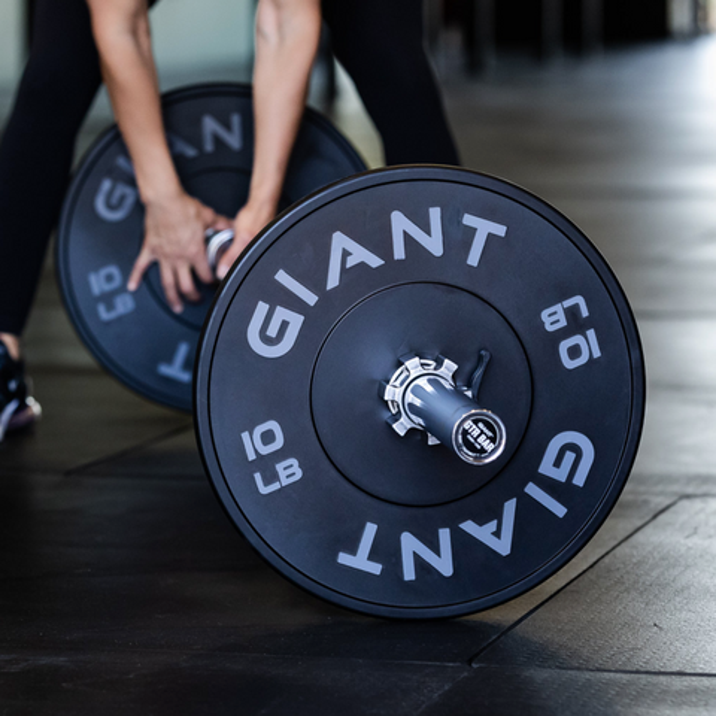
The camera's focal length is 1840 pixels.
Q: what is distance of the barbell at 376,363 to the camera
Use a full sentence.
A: The range from the camera to the barbell at 376,363 is 2106 millimeters.
